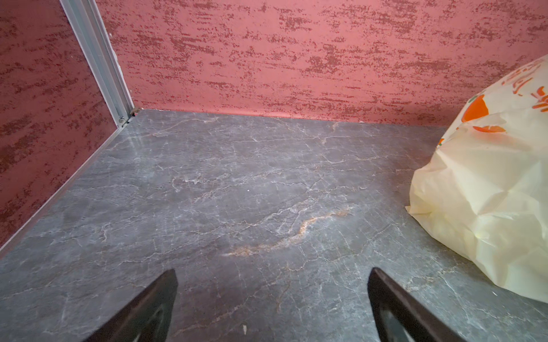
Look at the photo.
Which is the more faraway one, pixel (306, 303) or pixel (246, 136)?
pixel (246, 136)
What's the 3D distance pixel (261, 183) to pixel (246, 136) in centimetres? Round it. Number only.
12
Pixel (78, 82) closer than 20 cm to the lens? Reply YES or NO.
NO.
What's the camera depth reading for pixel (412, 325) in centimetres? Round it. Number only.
7
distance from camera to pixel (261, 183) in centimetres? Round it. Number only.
29
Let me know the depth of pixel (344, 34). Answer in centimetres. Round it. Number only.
37
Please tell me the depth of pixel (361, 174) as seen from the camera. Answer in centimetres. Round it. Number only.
33
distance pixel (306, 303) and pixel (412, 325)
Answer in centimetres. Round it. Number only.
14
